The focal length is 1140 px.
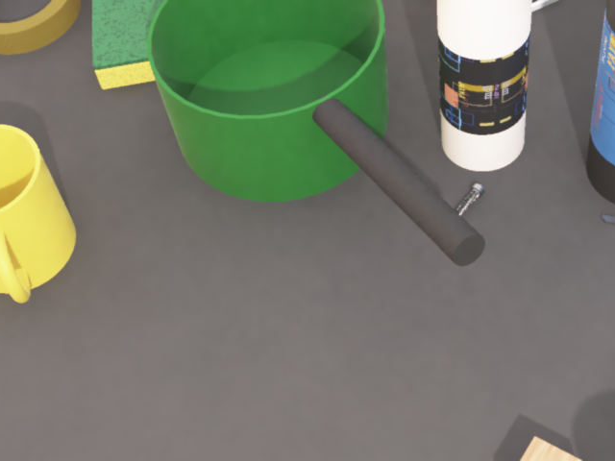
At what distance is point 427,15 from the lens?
928mm

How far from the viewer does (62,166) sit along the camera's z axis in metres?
0.879

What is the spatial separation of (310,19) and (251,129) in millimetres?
173

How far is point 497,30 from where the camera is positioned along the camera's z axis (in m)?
0.716

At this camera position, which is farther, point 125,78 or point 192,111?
point 125,78

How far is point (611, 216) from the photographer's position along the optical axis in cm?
78.8

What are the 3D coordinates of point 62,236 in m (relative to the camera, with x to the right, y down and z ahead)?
(-0.175, 0.004, 0.810)

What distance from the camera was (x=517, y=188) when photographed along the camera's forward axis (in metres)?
0.815

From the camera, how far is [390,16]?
0.932m

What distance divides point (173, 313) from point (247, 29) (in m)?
0.255

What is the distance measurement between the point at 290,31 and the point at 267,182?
0.533ft

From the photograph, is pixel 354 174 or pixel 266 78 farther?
pixel 266 78

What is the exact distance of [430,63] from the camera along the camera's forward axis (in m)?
0.896

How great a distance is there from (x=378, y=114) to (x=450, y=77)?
0.257 ft

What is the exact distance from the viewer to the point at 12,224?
0.758 meters

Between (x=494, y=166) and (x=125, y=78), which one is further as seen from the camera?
(x=125, y=78)

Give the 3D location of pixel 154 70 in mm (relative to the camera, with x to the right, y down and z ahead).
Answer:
(-107, -112, 794)
